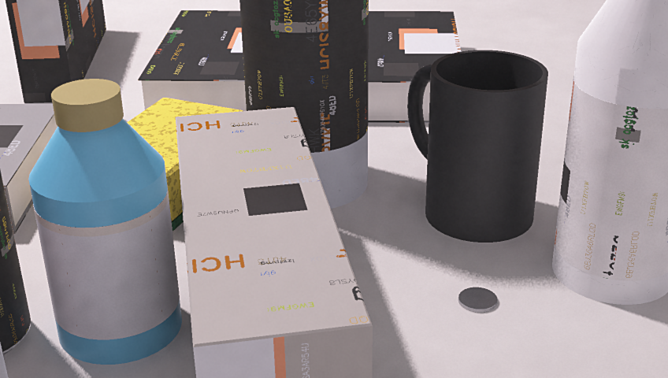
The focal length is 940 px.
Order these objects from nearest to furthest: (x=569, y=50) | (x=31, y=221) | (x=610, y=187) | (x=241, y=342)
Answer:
(x=241, y=342) < (x=610, y=187) < (x=31, y=221) < (x=569, y=50)

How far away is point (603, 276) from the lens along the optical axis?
0.487 meters

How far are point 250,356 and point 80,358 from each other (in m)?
0.137

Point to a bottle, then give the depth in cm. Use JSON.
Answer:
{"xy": [105, 230], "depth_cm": 41.9}

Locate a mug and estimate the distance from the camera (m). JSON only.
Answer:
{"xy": [480, 142], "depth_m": 0.517}

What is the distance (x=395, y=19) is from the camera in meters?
0.803

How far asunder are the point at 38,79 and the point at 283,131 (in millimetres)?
298

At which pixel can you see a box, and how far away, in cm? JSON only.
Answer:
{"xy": [265, 253], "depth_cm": 40.4}

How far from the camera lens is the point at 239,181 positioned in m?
0.462

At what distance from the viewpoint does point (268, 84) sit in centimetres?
54.9

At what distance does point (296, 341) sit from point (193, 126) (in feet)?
0.649

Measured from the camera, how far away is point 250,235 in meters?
0.417

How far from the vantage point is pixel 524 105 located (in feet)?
1.673

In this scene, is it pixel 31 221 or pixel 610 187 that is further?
pixel 31 221

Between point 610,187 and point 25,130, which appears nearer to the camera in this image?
point 610,187

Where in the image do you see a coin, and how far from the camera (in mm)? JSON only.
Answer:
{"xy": [477, 299], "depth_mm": 494}

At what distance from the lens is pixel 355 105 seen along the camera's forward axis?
0.564 m

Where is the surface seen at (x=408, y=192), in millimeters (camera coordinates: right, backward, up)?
(47, -601, -2)

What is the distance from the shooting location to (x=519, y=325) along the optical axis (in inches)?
18.78

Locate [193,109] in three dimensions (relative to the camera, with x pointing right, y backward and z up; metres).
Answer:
(-0.093, -0.624, 0.052)

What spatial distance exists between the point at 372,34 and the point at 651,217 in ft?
1.170
